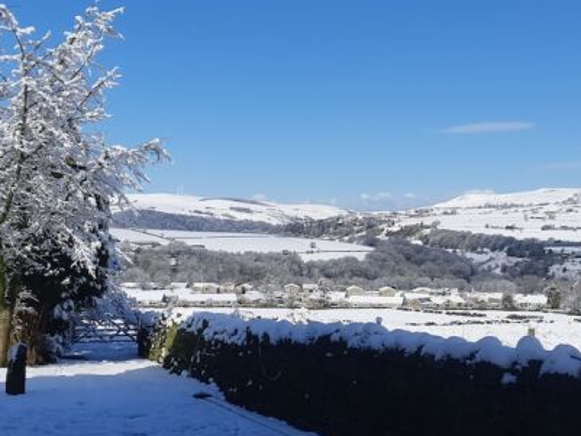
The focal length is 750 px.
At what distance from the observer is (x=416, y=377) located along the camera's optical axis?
7.85 m

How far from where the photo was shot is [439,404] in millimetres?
7449

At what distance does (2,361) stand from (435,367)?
12767 mm

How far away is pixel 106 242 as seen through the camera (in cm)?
2152

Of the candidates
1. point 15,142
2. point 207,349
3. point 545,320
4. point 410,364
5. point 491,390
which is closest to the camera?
point 491,390

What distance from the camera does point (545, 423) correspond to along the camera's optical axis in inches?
238

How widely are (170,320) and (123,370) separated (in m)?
1.60

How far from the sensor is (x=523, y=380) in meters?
6.38

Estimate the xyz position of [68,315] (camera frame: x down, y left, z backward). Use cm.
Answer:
(265, 598, -2100)

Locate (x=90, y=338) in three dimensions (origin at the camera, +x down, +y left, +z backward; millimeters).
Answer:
(4063, 6699, -25979)

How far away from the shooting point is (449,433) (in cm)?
727

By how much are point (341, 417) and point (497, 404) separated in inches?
118

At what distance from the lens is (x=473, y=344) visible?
7.21 meters

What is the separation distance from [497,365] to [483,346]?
326mm

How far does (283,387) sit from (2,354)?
9.26 m

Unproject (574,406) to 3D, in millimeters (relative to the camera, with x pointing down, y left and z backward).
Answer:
(1497, -2254, -5781)

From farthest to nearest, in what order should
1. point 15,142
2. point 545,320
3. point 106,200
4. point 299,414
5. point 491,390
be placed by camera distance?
point 545,320
point 106,200
point 15,142
point 299,414
point 491,390

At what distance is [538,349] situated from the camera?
632cm

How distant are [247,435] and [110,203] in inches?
486

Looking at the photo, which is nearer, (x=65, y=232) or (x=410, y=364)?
(x=410, y=364)

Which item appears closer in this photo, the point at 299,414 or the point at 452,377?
the point at 452,377

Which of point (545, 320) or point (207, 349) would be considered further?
point (545, 320)

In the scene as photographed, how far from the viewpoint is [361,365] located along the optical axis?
349 inches
